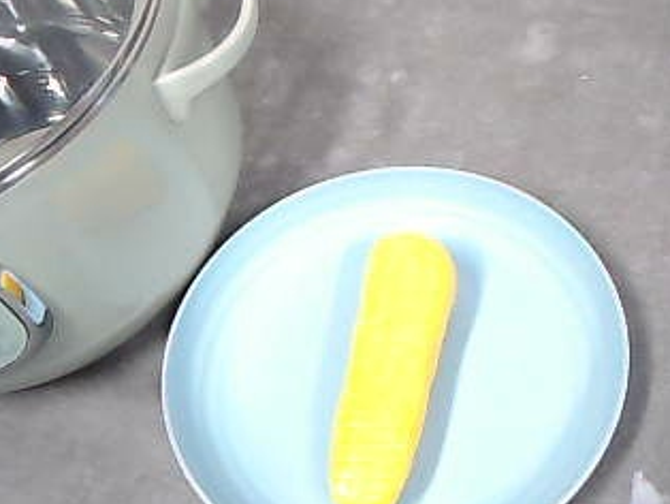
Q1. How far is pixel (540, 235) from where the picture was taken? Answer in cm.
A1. ~44.1 centimeters

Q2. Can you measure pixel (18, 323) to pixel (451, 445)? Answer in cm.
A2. ~18.7 centimeters

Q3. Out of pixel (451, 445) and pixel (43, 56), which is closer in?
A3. pixel (451, 445)

